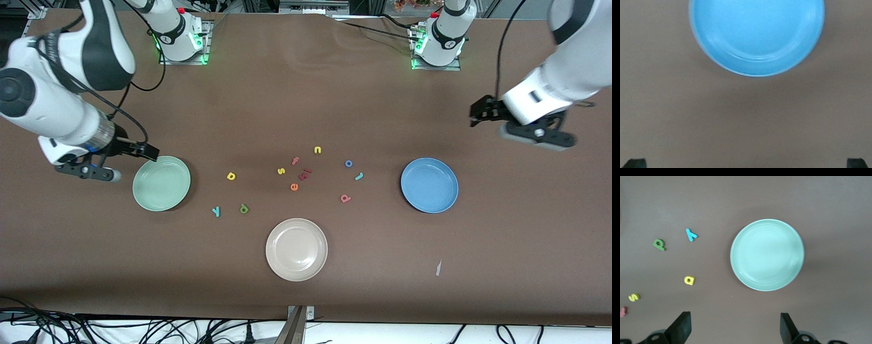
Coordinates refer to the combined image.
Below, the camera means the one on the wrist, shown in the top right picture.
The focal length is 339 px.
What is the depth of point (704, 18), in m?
0.51
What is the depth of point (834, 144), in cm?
57.0
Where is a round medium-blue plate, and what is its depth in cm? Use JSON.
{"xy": [757, 11], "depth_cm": 52.0}
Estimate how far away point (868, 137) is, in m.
0.57
